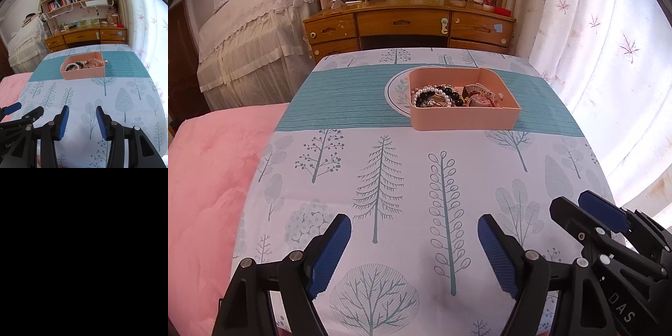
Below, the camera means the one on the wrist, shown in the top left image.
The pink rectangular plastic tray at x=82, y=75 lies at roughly 30.0 centimeters from the camera.
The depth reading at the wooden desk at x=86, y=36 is 103.0 centimeters.
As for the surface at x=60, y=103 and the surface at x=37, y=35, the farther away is the surface at x=37, y=35.
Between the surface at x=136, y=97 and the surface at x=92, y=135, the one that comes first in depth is the surface at x=92, y=135.
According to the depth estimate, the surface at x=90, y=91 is 27.5 centimeters from the camera.
